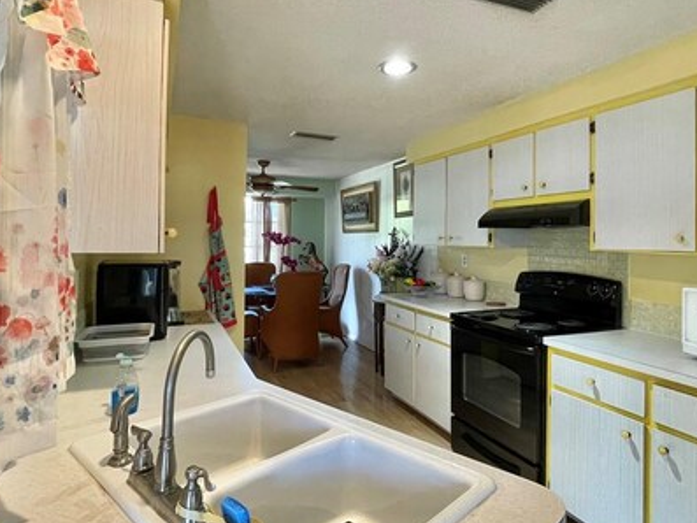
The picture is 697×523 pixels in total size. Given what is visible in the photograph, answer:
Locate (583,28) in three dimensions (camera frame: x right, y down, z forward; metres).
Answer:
(0.96, -0.95, 1.70)

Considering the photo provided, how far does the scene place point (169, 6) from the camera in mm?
1254

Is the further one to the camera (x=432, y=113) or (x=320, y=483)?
(x=432, y=113)

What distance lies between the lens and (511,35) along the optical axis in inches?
70.3

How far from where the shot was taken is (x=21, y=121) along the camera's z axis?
643 mm

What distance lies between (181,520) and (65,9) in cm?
85

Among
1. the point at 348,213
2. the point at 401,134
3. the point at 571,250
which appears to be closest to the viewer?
the point at 571,250

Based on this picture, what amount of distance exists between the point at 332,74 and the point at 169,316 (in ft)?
5.33

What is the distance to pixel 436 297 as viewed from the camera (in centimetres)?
360

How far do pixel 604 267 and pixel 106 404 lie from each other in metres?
2.42

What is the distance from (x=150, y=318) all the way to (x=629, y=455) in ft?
7.09

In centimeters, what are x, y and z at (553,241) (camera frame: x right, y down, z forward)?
(132, -14, 275)

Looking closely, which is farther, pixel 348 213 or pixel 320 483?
pixel 348 213

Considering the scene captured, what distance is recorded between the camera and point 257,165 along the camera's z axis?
5.36 meters

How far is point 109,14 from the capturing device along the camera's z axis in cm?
112

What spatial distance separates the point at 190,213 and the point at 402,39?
211cm

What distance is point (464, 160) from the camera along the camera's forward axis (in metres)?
3.17

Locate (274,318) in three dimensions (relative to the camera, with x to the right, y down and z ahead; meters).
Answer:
(-0.70, 0.54, 4.42)

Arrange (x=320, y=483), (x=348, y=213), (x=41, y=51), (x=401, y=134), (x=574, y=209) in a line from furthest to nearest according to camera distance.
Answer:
(x=348, y=213) → (x=401, y=134) → (x=574, y=209) → (x=320, y=483) → (x=41, y=51)

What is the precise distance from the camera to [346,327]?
231 inches

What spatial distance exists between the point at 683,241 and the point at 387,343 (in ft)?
7.71

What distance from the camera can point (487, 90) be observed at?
8.14 ft

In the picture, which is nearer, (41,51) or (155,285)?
(41,51)
